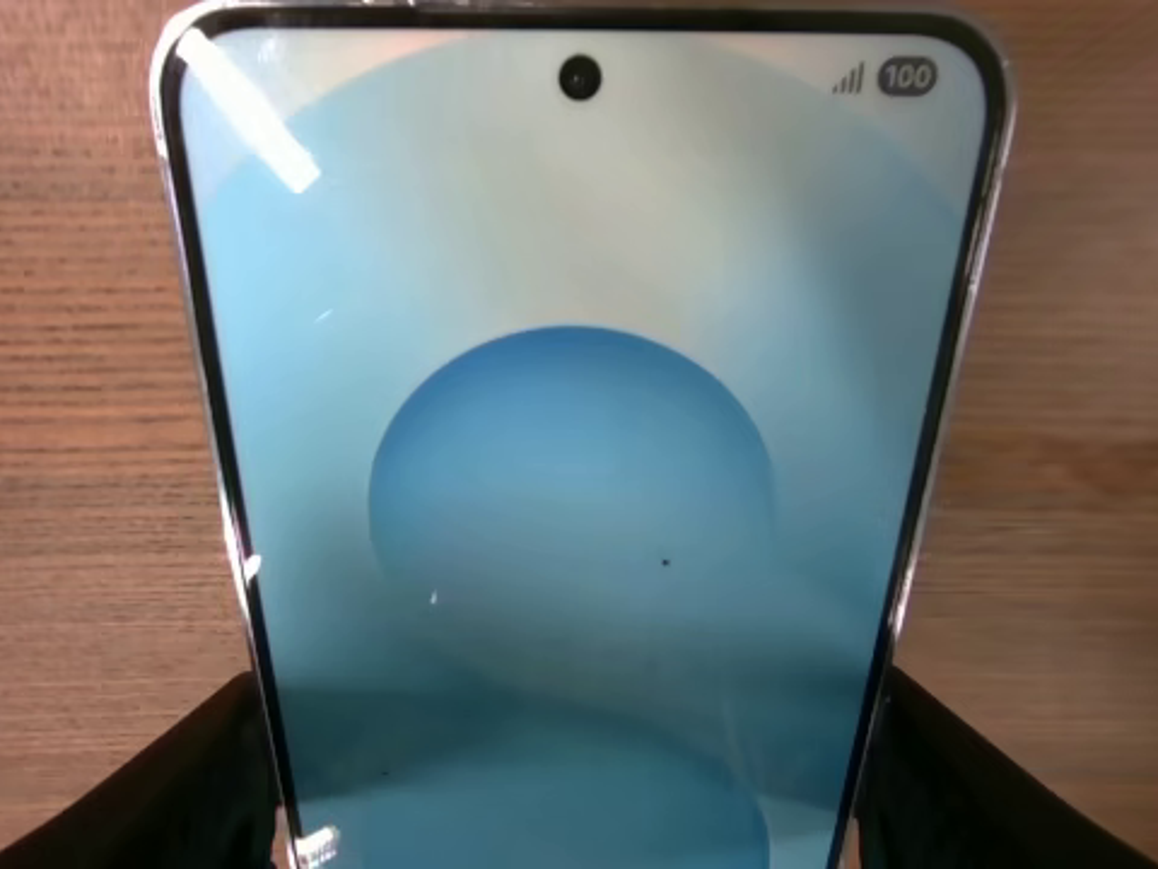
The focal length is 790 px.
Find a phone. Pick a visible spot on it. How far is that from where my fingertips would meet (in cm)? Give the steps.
Where the fingertips would meet: at (558, 713), depth ≈ 9.5 cm
Phone: at (582, 240), depth ≈ 6.9 cm
Forward = object depth − fingertip depth = 6.9 − 9.5 = -2.6 cm
Right of the fingertips ≈ 0.2 cm
Down from the fingertips ≈ -5.1 cm
Distance = √(forward² + right² + down²) = √((-2.6)² + 0.2² + (-5.1)²) = 5.7 cm
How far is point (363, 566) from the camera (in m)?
0.080
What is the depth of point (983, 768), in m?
0.068
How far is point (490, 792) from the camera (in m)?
0.091
